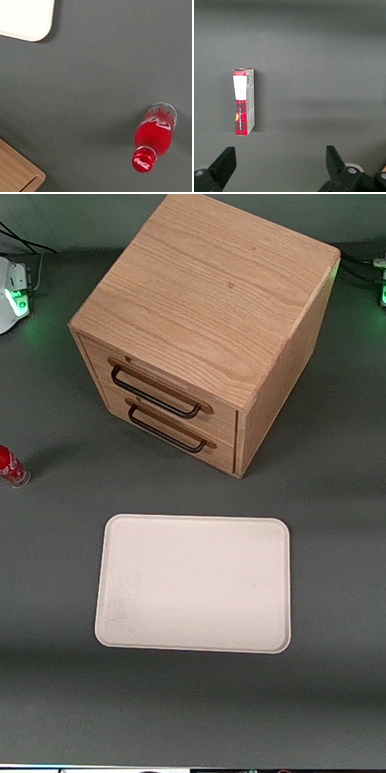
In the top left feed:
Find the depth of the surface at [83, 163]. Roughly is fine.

0.65 metres

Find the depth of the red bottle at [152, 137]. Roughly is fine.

0.46 metres

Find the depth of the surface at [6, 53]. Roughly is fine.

0.64 metres

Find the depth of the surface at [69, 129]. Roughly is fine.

0.64 metres

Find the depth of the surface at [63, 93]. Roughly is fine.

0.63 metres

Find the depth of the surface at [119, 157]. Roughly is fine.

0.63 metres

